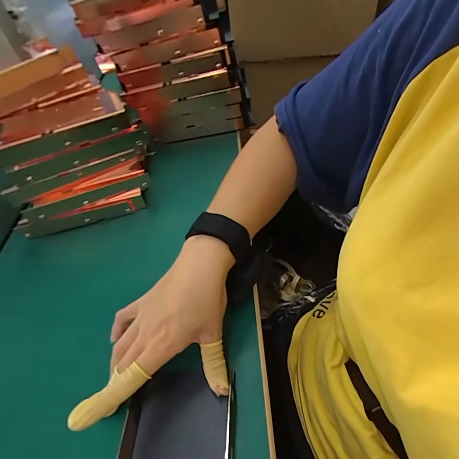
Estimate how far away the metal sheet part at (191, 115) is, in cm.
51.6
